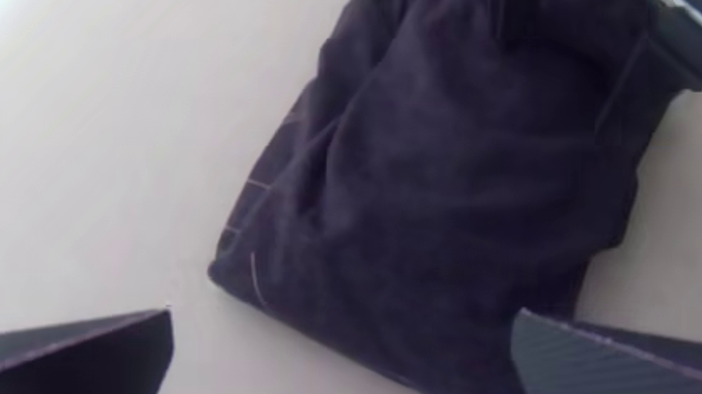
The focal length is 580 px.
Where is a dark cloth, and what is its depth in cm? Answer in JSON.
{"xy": [439, 193], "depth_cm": 26.7}
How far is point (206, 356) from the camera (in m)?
0.270
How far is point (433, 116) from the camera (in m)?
0.287
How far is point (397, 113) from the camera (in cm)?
29.4
